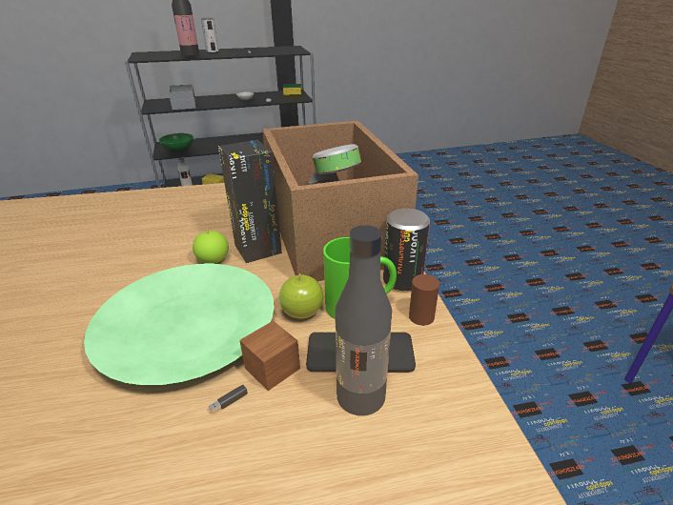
Q1. How much distance separates the camera from point <367, 161>, in inches?
A1. 33.5

Q2. How far is the box @ <252, 198> to the cylinder @ <423, 299>, in inches?
A2. 12.7

Q3. For the log: distance between the can @ <336, 159> and point <365, 385>, in inches?
A3. 16.2

Q4. I'm wondering how far point <367, 161> is from the plug @ <228, 398>. Report lengths in inches.
A4. 20.6

Q5. Can you tell how far the box @ <252, 198> is from the camera, in inches?
A5. 28.1

Q6. How far is the plug @ <228, 398> from where the picture was taken, in inches?
A6. 20.3

